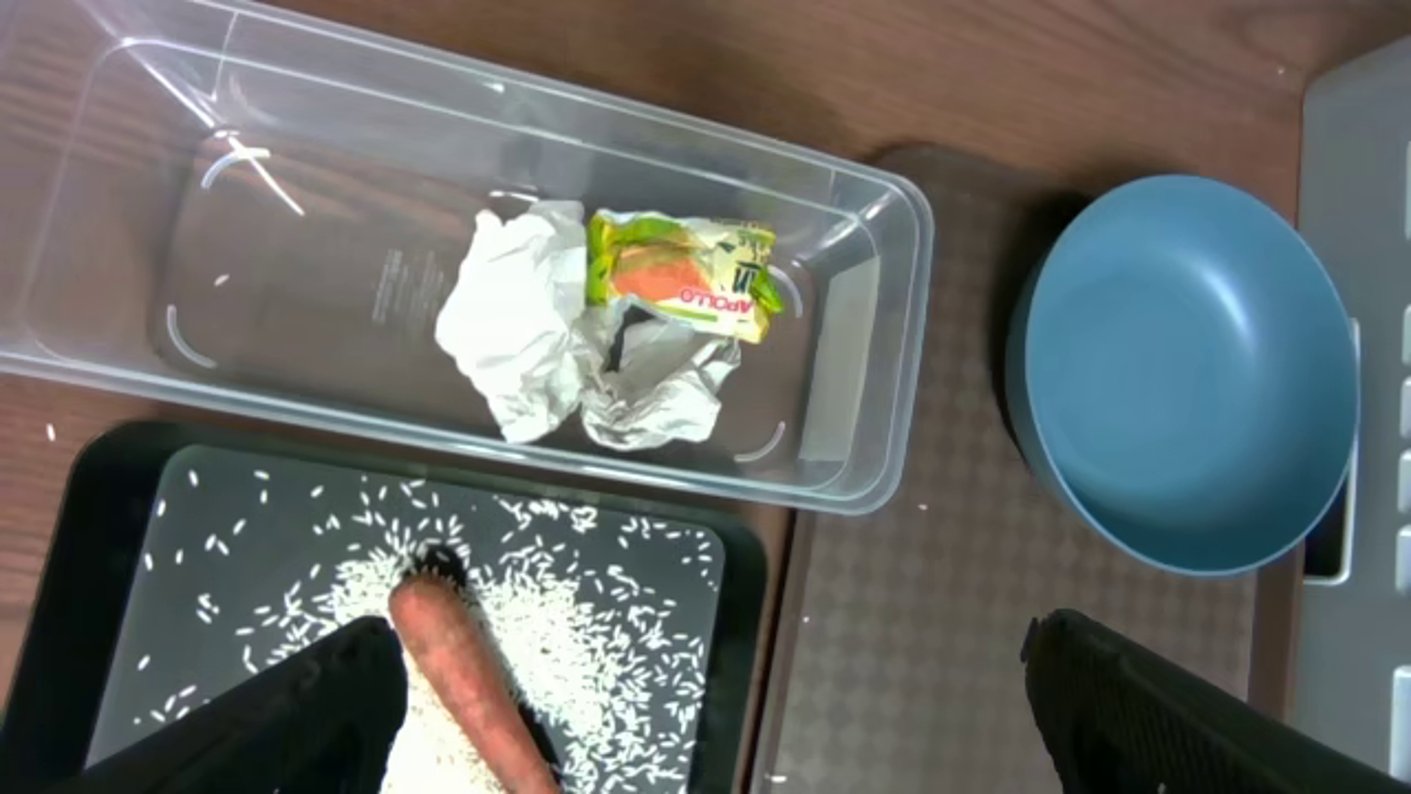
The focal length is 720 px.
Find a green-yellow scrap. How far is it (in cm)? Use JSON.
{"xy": [677, 270], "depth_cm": 30.2}
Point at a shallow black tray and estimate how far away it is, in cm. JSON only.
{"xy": [122, 477], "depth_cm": 29.0}
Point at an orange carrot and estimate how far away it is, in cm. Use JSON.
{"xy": [470, 689], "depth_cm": 29.6}
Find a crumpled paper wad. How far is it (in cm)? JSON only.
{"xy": [519, 331], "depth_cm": 30.1}
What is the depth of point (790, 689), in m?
0.348
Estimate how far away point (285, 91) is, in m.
0.281
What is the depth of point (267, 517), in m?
0.306
